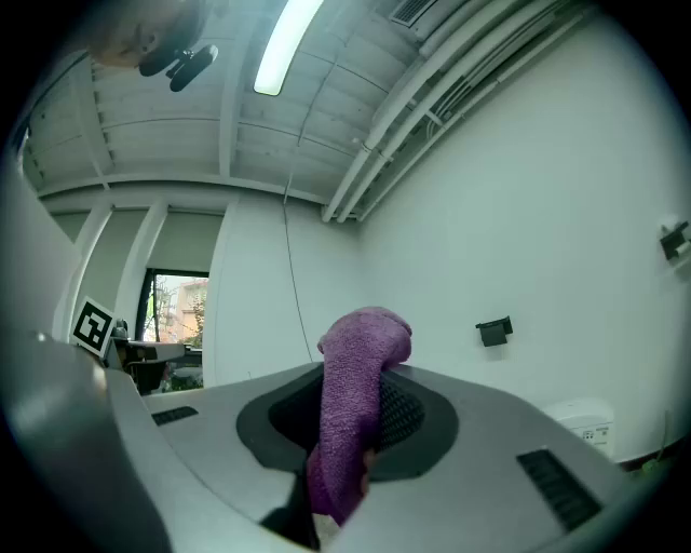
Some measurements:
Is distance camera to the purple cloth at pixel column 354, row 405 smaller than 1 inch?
No.

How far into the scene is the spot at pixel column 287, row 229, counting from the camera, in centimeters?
It's 167.4 centimeters away.

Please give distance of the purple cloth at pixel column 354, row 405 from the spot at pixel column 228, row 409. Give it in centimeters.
roughly 6.0 centimeters

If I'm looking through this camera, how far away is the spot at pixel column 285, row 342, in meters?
1.257 meters or so.

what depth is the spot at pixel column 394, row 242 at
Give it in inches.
Approximately 61.1 inches.

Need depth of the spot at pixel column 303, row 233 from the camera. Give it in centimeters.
Somewhere near 174.9 centimeters.

